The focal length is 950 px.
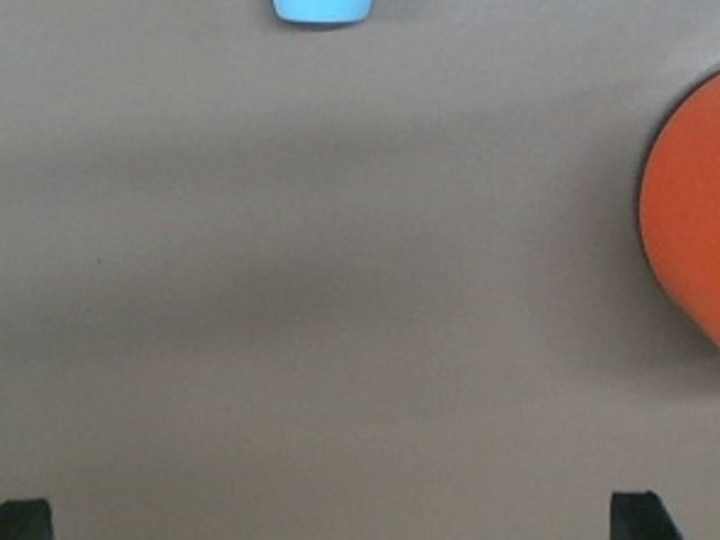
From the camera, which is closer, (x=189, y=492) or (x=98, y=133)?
(x=98, y=133)

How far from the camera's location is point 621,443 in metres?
0.628

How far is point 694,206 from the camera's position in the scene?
1.570ft

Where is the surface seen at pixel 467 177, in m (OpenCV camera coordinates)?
(0.067, -0.059, 0.587)

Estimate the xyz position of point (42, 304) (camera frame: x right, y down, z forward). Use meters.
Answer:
(-0.206, 0.021, 0.627)

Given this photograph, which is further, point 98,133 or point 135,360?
point 135,360

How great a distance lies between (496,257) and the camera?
1.968 ft

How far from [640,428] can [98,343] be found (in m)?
0.358

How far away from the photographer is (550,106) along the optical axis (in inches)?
22.51

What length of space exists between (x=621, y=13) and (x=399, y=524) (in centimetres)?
36.3

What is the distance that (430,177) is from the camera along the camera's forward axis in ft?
1.932

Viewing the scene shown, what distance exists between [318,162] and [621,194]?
0.625ft

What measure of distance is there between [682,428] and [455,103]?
26.0 cm

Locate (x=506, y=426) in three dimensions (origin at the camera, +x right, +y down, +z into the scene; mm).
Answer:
(96, 101, 630)

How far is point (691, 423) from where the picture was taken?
2.037 ft

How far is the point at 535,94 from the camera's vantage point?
57.1 centimetres

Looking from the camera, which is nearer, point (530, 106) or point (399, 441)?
point (530, 106)

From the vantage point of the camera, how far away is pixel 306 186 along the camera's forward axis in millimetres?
595

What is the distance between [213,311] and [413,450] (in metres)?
0.160

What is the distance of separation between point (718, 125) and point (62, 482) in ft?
1.570

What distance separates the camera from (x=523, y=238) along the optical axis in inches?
23.43
